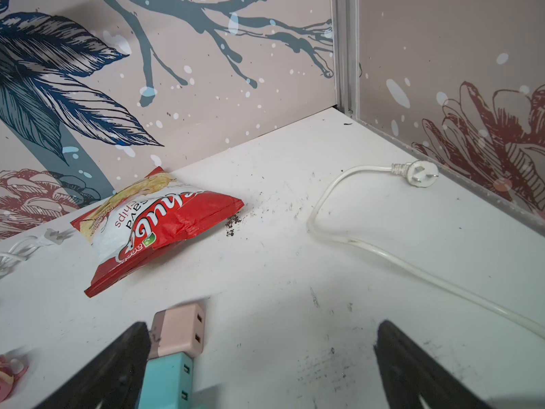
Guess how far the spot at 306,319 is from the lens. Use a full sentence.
The spot at 306,319 lies at roughly 0.221 metres from the camera.
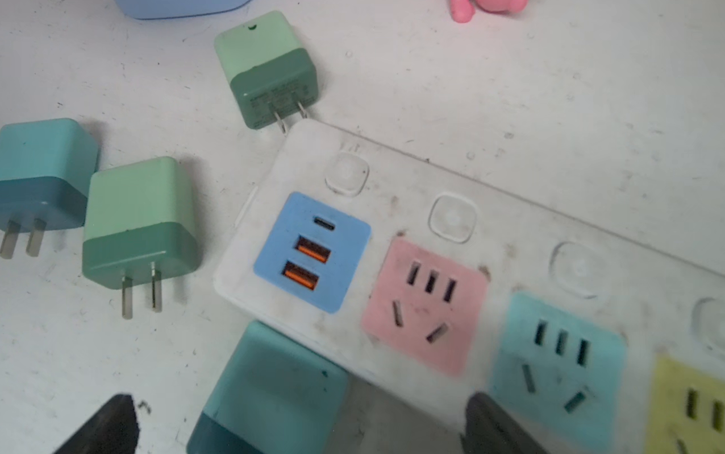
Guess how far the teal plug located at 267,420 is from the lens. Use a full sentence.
The teal plug located at 267,420 lies at roughly 0.125 metres from the camera.
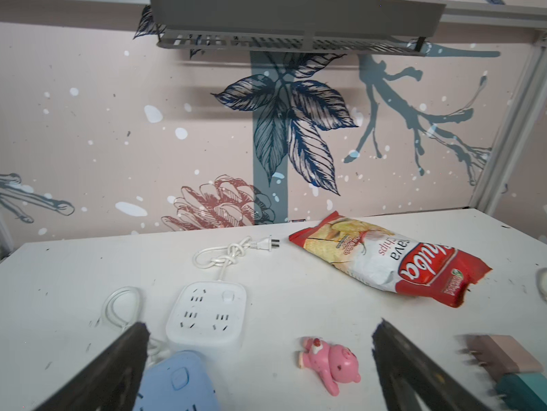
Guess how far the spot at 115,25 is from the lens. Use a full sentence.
The spot at 115,25 lies at roughly 0.375 metres from the camera.
